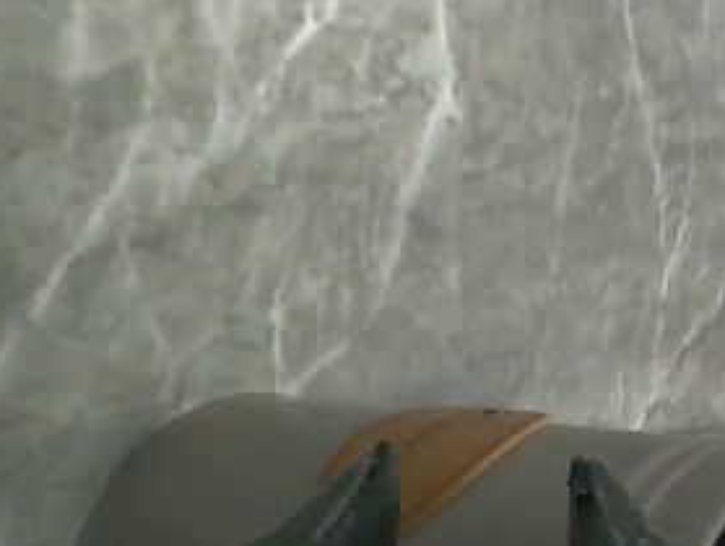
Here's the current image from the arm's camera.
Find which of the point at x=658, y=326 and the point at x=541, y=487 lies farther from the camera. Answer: The point at x=658, y=326
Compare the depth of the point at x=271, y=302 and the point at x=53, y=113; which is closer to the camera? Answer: The point at x=53, y=113
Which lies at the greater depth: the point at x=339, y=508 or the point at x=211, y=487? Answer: The point at x=211, y=487
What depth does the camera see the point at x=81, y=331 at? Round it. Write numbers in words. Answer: Twenty-five centimetres
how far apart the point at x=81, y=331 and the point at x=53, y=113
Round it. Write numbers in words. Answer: Five centimetres
